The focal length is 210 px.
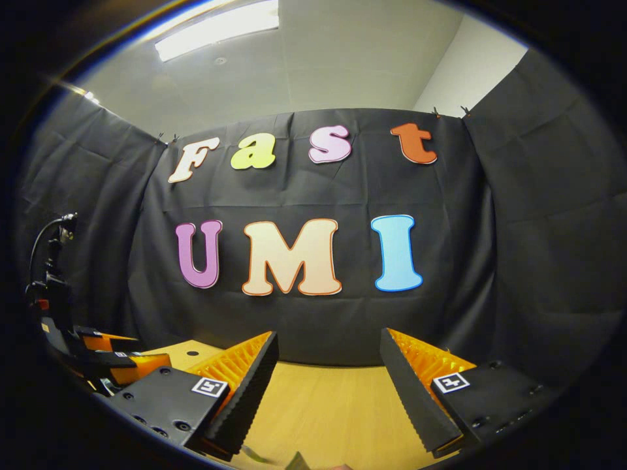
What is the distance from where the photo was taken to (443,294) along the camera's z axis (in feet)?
1.986

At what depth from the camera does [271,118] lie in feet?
2.944

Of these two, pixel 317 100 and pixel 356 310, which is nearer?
pixel 356 310

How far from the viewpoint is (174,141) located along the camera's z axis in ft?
3.216

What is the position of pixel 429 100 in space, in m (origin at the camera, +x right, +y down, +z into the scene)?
(0.981, -1.372, 1.235)

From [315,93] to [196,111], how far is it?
4.435 feet

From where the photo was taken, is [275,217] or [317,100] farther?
[317,100]

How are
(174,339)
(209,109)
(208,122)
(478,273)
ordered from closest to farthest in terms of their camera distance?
(478,273), (174,339), (209,109), (208,122)

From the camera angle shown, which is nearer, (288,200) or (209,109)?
(288,200)

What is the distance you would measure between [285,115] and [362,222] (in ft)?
2.410

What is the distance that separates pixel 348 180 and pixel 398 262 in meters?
0.393

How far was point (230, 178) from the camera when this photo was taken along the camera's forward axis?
0.832 meters

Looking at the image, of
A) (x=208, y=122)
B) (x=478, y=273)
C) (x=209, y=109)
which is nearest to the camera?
(x=478, y=273)

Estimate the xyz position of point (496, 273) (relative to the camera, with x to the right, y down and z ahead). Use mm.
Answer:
(712, 166, 561)

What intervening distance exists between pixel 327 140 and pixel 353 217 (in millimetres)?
409

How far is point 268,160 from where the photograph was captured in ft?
2.718

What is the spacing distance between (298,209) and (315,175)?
178 millimetres

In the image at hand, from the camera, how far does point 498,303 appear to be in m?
0.522

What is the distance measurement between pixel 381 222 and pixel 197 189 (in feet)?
2.680

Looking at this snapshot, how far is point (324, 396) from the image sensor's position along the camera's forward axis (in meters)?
0.432

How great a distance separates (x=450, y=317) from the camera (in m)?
0.590

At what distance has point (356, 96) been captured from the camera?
1.588 meters

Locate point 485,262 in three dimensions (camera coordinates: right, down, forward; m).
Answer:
(0.654, 0.114, 0.585)
